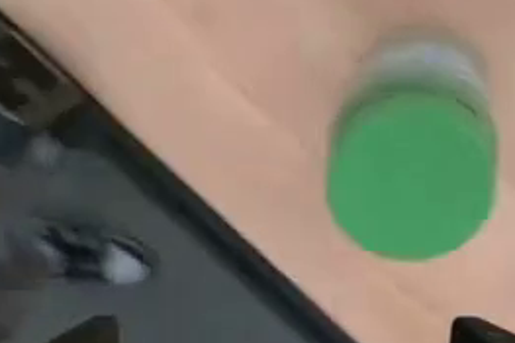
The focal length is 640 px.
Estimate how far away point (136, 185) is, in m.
0.30
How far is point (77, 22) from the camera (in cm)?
27.3
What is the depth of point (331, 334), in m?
0.31
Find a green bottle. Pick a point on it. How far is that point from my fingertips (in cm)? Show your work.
Where the fingertips would meet: pixel (290, 341), depth: about 10.9 cm
Green bottle: pixel (414, 169), depth: about 16.1 cm
Forward = object depth - fingertip depth = 16.1 - 10.9 = 5.2 cm
Right of the fingertips: about 3.6 cm
Down from the fingertips: about -3.5 cm
Straight-line distance = sqrt(forward^2 + right^2 + down^2) = sqrt(5.2^2 + 3.6^2 + (-3.5)^2) = 7.2 cm
